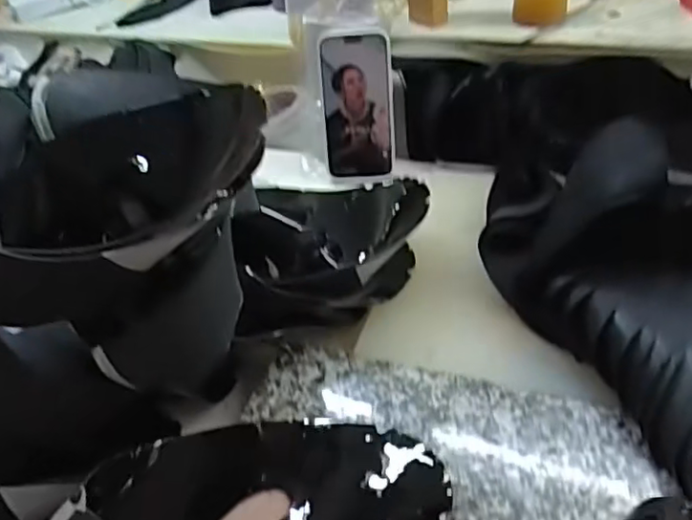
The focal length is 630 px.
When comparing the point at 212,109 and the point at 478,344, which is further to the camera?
the point at 478,344

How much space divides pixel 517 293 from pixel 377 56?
1.067 feet

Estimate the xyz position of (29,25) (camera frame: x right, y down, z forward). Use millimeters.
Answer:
(-567, -420, 1129)

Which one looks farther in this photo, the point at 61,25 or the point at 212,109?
the point at 61,25

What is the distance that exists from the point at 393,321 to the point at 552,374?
13.6 cm

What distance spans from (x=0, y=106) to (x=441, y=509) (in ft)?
2.116

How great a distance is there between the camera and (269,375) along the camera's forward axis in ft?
1.679

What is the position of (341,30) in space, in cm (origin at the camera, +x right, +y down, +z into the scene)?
(-0.5, -25.0, 68.6)

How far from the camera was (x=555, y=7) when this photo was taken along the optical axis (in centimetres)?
76.8

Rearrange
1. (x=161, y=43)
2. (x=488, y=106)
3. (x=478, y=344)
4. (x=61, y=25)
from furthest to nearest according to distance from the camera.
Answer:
(x=61, y=25) > (x=161, y=43) > (x=488, y=106) > (x=478, y=344)

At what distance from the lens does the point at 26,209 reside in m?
0.454

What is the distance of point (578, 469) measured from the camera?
419mm

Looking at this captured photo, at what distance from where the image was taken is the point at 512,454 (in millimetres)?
434

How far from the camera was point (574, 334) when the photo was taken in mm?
462

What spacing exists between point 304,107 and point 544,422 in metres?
0.511

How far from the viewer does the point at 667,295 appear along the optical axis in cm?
45.8

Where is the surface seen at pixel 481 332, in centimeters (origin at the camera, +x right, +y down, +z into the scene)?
(11.2, 6.0, 52.2)

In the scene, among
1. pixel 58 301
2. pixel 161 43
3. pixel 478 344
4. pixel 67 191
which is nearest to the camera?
pixel 58 301

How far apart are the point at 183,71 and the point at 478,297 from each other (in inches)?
25.29

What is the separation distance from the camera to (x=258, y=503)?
0.425m

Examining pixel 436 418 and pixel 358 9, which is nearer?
pixel 436 418

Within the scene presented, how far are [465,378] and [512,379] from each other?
0.035m

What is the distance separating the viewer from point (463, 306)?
1.791 ft
